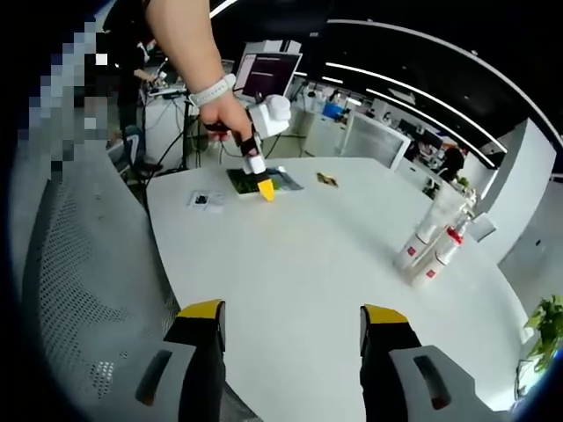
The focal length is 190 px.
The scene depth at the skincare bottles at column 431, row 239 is 26.8 cm.
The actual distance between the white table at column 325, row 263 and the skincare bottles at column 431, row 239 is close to 20.2 cm.
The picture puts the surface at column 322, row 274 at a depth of 26.0 cm.
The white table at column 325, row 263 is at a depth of 28.0 cm.
